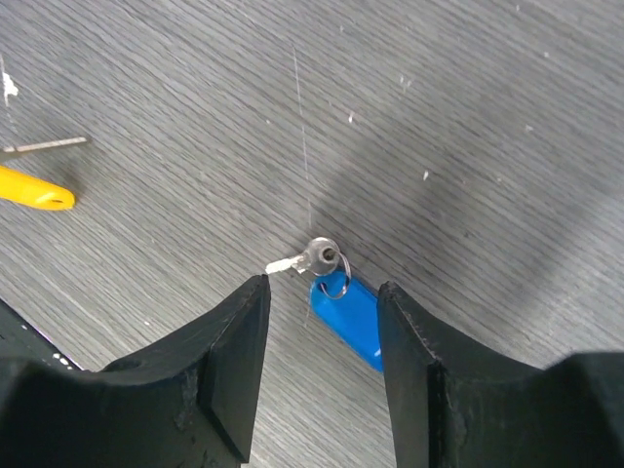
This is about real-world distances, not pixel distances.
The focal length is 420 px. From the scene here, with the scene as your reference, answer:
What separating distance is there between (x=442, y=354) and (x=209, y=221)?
124mm

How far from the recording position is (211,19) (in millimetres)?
168

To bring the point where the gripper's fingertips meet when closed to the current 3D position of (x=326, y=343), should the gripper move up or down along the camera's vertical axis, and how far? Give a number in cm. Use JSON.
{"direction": "down", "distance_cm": 2.5}

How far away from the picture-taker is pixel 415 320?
0.335ft

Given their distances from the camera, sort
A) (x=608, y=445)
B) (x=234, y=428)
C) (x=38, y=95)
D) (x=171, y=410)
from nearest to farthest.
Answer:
1. (x=608, y=445)
2. (x=171, y=410)
3. (x=234, y=428)
4. (x=38, y=95)

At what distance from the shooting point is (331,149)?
15.9 centimetres

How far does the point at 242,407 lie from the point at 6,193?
0.14m

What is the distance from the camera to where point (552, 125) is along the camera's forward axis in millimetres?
135

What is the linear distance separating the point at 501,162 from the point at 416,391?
93 mm

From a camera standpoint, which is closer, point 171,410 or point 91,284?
point 171,410

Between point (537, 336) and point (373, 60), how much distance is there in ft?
0.38

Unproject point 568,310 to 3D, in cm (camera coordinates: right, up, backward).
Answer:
(8.9, -2.6, -14.1)

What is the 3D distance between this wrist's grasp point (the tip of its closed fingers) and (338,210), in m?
0.03

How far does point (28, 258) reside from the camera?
21.5 centimetres

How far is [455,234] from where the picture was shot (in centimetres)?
14.9

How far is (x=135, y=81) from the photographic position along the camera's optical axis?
182 millimetres

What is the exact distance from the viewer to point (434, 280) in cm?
15.4

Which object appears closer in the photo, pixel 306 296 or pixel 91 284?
pixel 306 296

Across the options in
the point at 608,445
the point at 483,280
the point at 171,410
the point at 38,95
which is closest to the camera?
the point at 608,445

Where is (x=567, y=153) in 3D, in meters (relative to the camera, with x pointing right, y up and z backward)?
(0.084, 0.027, -0.135)

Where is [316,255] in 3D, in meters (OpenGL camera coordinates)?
(0.002, -0.008, -0.163)

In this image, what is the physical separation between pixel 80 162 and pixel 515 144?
18.4 centimetres

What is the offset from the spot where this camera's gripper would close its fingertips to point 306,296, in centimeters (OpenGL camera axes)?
(-0.6, -0.5, -2.1)

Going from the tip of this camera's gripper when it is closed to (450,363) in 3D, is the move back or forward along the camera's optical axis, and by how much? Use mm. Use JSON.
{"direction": "back", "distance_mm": 74}

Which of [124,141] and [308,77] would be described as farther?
[124,141]

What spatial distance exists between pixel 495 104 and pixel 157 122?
0.440 ft

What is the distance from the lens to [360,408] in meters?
0.17
